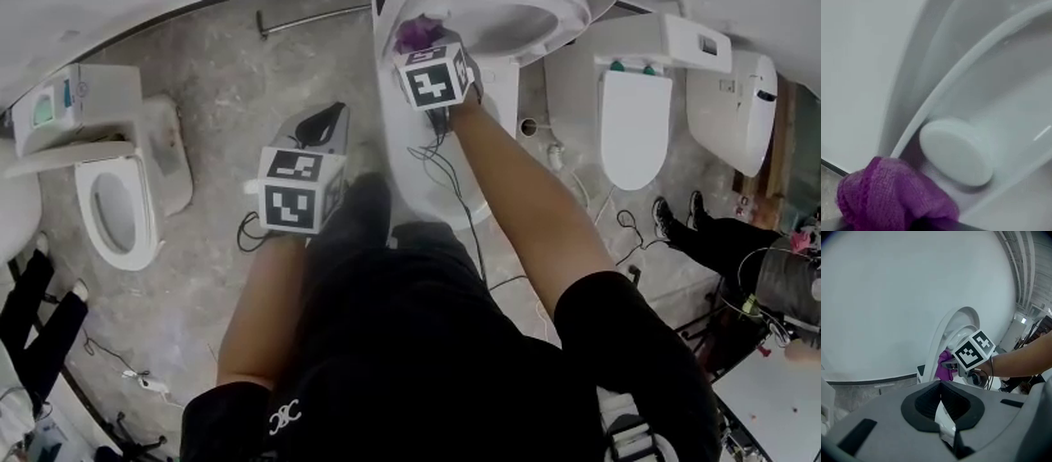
Between the crumpled purple knitted cloth seen at (886, 216) and pixel (827, 216), the object deeper in the scene is pixel (827, 216).
The estimated depth of pixel (888, 142) from the camera is 573 millimetres.
When pixel (877, 73) and pixel (838, 144) are compared by distance to the camera, the closer is pixel (877, 73).
Pixel (851, 90) sits 505 millimetres from the camera.
Between pixel (919, 198) and pixel (828, 207), the one that comes first in depth is pixel (919, 198).
The distance separating pixel (877, 73) and the crumpled purple knitted cloth seen at (886, 216) is roughly 486 millimetres.
